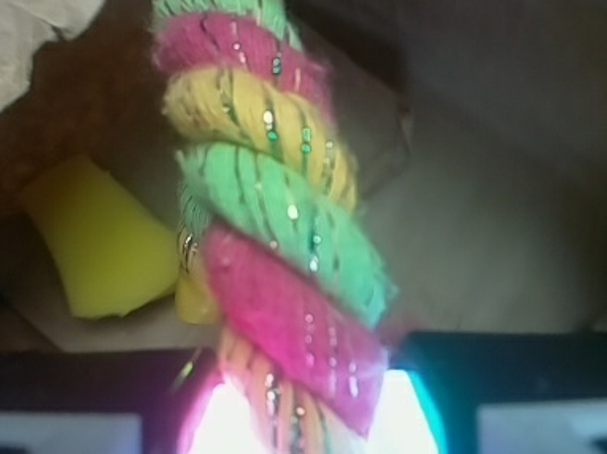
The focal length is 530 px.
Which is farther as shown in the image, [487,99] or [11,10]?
[487,99]

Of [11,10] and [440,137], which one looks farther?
[440,137]

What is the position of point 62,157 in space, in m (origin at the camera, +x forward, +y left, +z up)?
(0.195, 0.092, 0.026)

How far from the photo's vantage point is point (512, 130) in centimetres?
21.0

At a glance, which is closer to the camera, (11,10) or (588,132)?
(11,10)

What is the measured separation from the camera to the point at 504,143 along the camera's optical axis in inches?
8.37

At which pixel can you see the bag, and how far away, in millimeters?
(571, 207), 216 millimeters

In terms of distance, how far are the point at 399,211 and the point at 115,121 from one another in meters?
0.120

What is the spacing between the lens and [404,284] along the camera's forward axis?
0.695 ft

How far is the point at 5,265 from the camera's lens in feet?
0.655

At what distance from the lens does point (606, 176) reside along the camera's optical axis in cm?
20.4

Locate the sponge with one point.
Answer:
(99, 237)

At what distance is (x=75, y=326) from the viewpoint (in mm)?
203

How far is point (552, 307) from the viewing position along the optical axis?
0.215m

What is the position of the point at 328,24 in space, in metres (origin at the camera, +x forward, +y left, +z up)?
(0.208, -0.010, 0.082)

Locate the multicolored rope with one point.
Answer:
[269,254]

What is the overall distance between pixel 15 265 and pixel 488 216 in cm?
19.1

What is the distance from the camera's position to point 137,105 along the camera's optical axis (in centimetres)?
20.5

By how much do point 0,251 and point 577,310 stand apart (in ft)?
0.761

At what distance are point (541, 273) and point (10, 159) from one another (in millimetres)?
209
